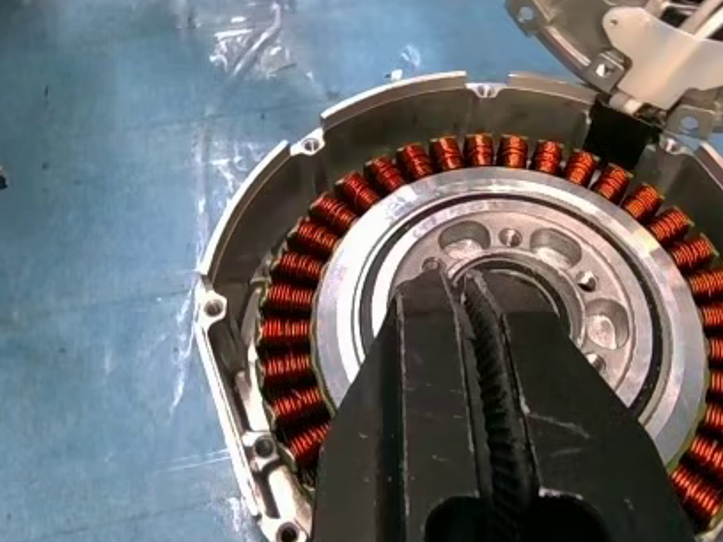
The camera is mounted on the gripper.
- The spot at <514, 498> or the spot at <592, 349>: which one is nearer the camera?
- the spot at <514, 498>
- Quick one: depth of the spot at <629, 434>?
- approx. 0.068 metres
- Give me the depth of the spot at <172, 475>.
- approx. 0.127 metres
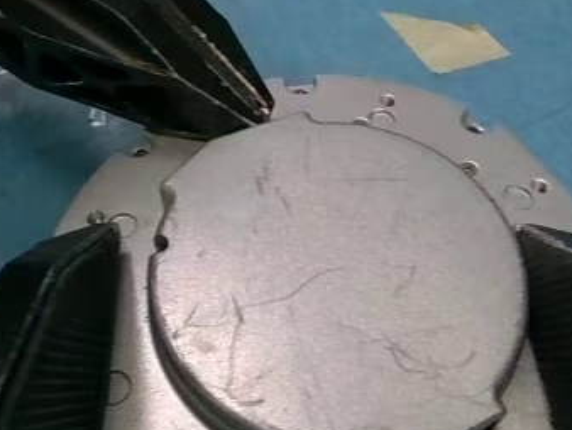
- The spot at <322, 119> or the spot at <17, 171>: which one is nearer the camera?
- the spot at <322, 119>
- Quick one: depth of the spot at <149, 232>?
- approx. 0.103 metres
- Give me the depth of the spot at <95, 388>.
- approx. 0.085 metres
